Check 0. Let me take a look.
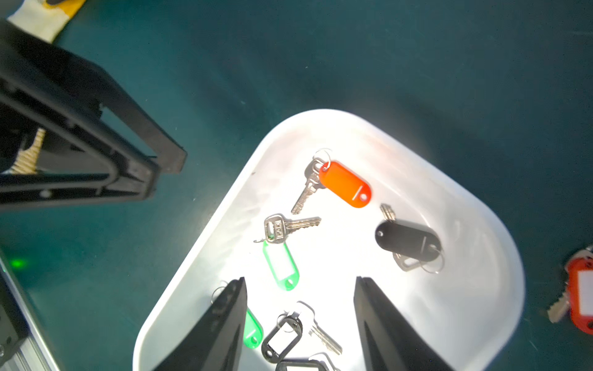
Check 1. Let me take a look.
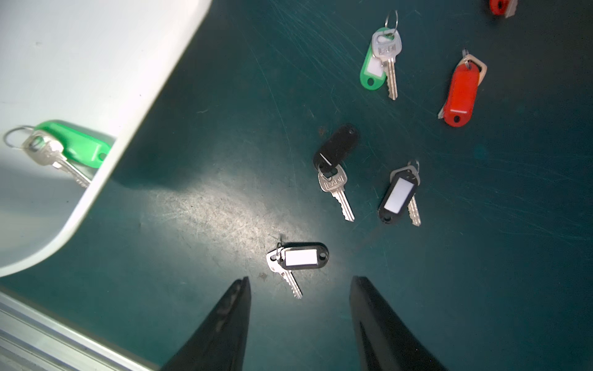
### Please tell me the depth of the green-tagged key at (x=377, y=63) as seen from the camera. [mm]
Approx. 181 millimeters.

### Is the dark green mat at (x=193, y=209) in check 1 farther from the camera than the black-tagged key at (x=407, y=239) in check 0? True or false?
True.

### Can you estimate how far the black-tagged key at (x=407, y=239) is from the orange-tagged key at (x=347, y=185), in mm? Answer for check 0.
Approx. 62 millimeters.

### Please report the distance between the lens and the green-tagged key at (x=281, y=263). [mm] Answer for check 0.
Approx. 193 millimeters.

